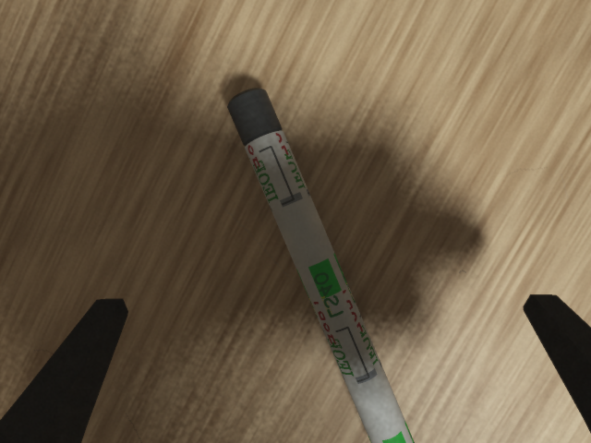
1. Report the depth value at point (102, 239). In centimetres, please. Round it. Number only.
12
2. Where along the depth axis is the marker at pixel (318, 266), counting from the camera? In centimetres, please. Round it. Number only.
10
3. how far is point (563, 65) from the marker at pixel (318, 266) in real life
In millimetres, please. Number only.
97
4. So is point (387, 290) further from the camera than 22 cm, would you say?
no
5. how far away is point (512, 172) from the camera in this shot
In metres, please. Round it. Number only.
0.11
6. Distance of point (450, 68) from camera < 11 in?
yes
